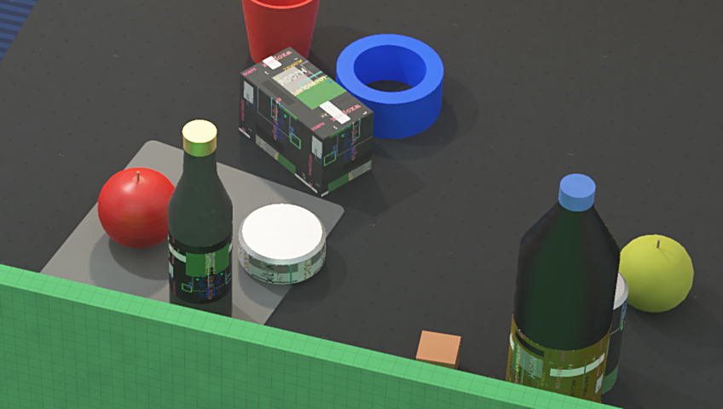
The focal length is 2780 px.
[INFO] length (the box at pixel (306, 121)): 16 centimeters
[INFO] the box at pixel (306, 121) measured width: 10 centimeters
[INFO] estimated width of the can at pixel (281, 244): 8 centimeters
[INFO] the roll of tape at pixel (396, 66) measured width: 10 centimeters
